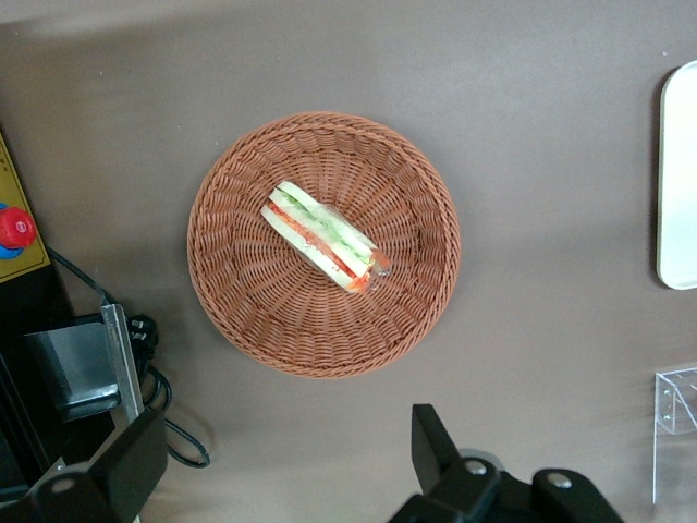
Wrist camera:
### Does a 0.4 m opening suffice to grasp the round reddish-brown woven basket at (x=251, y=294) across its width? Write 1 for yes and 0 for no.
1

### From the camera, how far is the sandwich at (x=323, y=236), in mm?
402 mm.

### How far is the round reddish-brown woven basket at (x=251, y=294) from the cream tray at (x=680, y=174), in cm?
52.5 cm.

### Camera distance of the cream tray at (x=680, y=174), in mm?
492 mm.

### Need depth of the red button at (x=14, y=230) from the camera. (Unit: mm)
422 mm.

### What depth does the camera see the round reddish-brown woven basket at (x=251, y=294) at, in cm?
50.6 cm.

